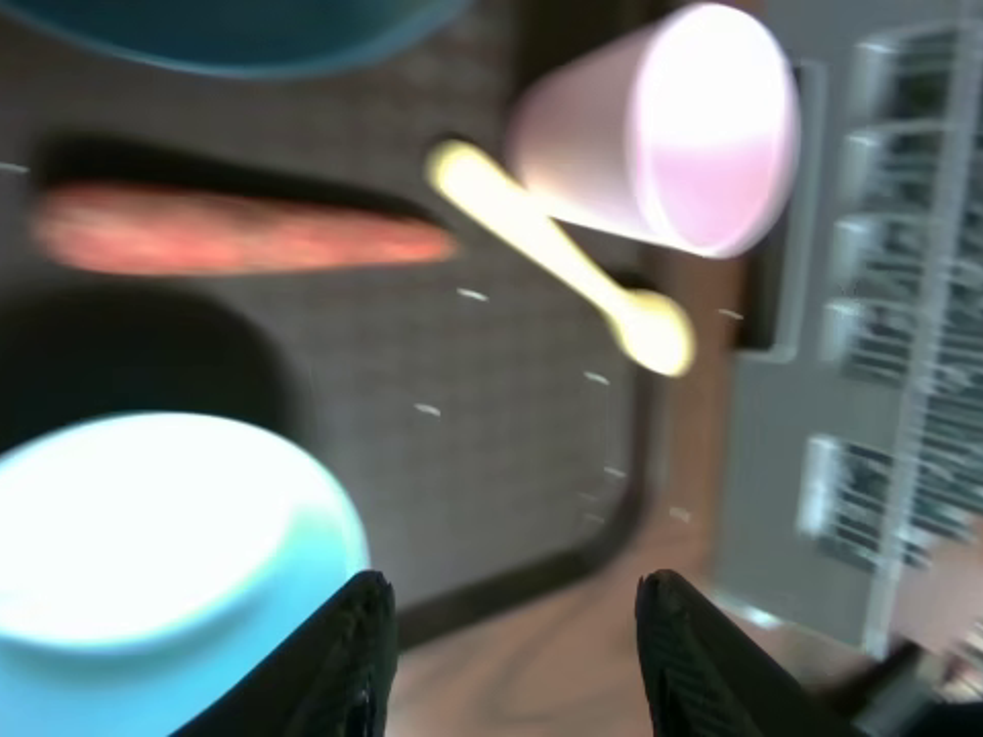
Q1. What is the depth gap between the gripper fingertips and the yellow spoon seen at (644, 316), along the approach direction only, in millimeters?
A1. About 213 mm.

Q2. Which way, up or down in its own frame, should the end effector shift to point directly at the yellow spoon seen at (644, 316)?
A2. Down.

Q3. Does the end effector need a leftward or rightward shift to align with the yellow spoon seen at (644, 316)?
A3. Right.

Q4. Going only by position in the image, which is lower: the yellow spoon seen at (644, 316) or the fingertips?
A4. The fingertips.

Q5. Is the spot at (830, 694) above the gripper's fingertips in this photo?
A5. No.

